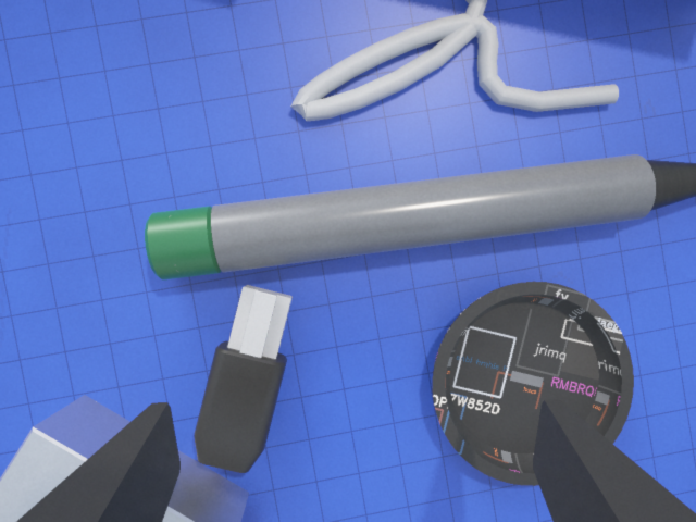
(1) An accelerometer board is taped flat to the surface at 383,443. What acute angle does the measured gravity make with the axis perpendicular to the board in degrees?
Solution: 0 degrees.
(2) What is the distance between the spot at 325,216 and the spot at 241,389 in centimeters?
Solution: 4.4 centimetres.
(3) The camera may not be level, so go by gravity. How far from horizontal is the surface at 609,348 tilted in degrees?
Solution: 71 degrees.
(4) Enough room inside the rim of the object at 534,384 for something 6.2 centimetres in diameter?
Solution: No.
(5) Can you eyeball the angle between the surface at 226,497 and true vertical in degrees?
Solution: 0 degrees.
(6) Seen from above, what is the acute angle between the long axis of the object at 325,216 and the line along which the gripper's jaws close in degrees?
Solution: 7 degrees.
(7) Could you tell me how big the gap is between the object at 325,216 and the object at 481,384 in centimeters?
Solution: 1.2 centimetres.
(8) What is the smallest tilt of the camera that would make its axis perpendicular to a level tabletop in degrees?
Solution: 3 degrees.
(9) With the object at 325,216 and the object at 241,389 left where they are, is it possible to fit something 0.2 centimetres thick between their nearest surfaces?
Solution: Yes.
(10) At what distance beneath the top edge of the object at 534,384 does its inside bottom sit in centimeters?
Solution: 0.6 centimetres.
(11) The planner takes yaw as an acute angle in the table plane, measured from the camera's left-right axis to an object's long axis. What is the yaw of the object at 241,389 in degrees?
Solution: 76 degrees.
